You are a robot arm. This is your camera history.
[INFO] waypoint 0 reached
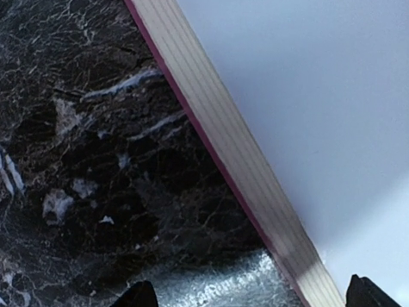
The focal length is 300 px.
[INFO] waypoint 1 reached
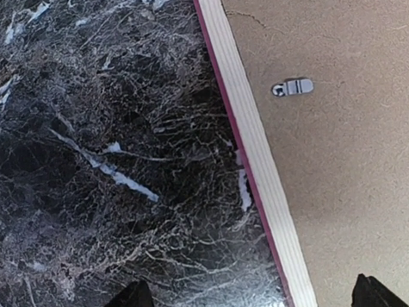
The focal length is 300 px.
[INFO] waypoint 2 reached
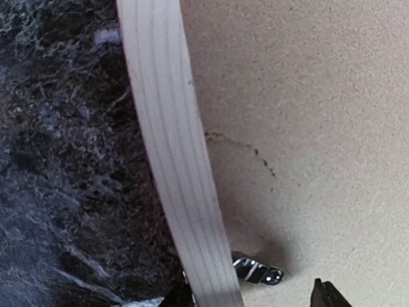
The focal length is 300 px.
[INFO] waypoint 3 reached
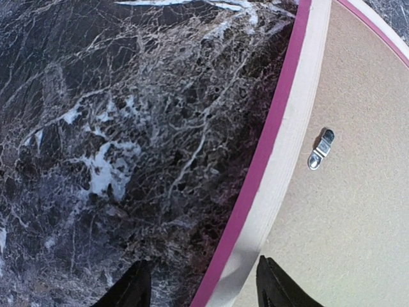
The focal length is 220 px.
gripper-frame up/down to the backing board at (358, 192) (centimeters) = 2.2 up
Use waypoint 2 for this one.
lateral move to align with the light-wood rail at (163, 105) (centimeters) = 2.3 left
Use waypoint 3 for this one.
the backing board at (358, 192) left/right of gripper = right
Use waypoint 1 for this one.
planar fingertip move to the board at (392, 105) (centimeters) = 9.7 right, then 3.4 up
